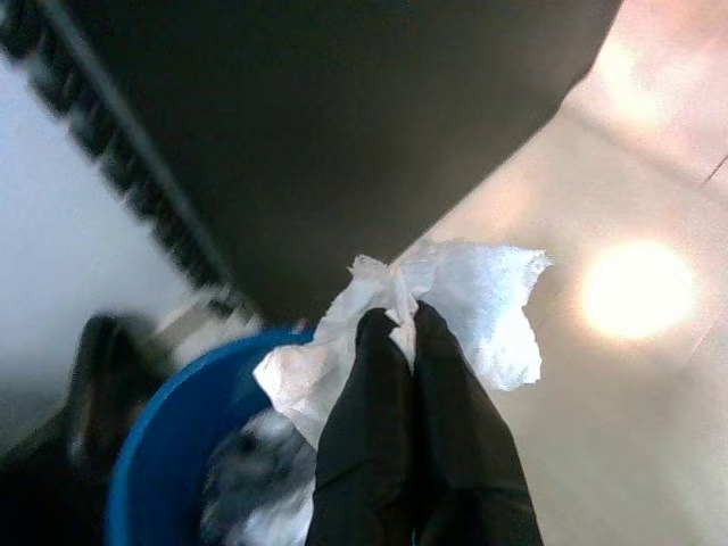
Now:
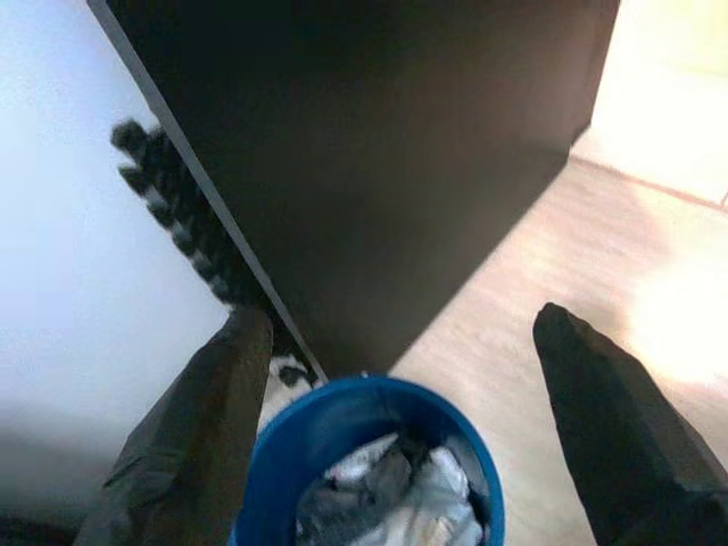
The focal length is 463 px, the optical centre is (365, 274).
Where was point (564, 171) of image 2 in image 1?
[552, 119]
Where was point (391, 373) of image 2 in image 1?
hidden
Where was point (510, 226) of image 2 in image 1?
[486, 172]
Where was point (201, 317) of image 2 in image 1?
[114, 229]
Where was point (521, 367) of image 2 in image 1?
hidden
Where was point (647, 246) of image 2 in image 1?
[624, 215]
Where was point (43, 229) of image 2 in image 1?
out of view
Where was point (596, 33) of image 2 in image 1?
out of view
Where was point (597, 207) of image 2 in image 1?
[580, 165]
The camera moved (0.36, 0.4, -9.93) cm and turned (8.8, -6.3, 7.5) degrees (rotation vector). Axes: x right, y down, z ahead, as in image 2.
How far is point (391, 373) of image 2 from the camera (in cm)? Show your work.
Same point in image 1: hidden, so can't triangulate
Depth ≈ 84.9 cm
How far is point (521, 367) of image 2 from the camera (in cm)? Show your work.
Same point in image 1: hidden, so can't triangulate
Depth ≈ 81.2 cm
